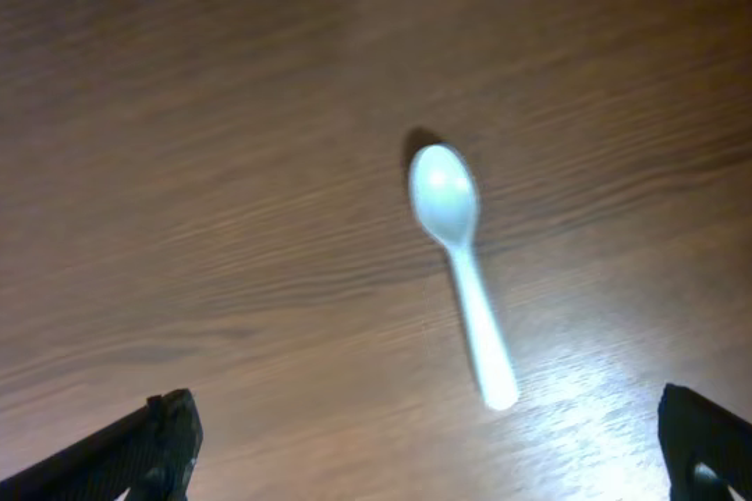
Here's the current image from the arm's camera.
<question>Shift the hand to face the white spoon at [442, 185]: how much over and up or down (inches)?</question>
<answer>right: 0.5 inches / up: 0.0 inches</answer>
<question>What's the range from the camera to the white spoon (inches)?</question>
<answer>approximately 9.6 inches</answer>
